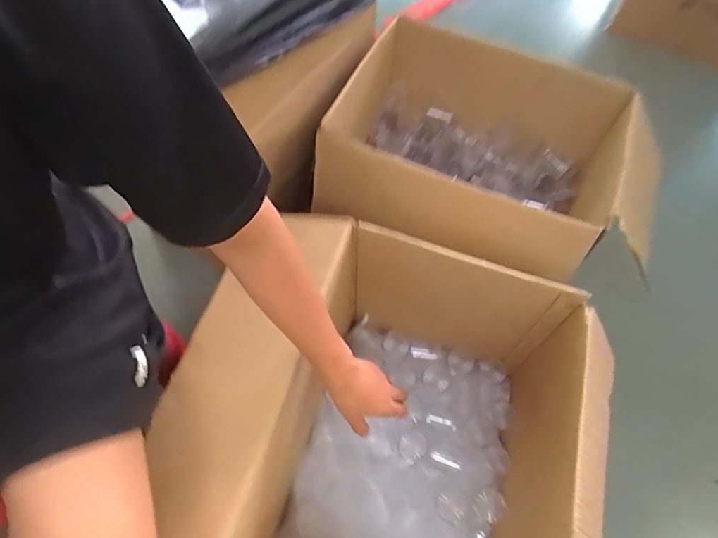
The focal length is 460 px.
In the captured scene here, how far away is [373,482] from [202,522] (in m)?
0.36

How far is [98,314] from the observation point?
1.523ft

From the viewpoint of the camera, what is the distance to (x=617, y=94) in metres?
0.79

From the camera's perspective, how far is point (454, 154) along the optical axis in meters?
1.06

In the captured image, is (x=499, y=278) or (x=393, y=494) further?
(x=393, y=494)

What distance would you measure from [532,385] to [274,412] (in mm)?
433

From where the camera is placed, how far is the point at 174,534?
477 millimetres

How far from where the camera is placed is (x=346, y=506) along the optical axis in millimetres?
758

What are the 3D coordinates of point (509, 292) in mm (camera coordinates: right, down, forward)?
(213, 34, 639)

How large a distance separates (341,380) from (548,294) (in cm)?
30.7

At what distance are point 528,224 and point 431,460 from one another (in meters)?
0.43

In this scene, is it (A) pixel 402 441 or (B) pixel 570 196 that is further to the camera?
(B) pixel 570 196

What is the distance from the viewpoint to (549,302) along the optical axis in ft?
2.04

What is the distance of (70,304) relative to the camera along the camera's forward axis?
42.9 centimetres

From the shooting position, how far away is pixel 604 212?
0.93 meters

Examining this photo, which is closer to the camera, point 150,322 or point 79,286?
point 79,286

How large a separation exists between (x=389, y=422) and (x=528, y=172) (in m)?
0.60

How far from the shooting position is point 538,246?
2.351ft

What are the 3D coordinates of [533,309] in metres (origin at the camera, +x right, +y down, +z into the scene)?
(0.246, 0.058, 0.635)

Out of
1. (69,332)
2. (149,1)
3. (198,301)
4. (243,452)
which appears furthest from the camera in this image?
(198,301)

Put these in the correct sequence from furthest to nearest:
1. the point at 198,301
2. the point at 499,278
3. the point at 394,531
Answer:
the point at 198,301
the point at 394,531
the point at 499,278

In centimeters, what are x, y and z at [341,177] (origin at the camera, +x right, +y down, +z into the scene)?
(-2.9, -15.4, 78.3)

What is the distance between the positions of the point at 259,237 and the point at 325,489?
544 millimetres
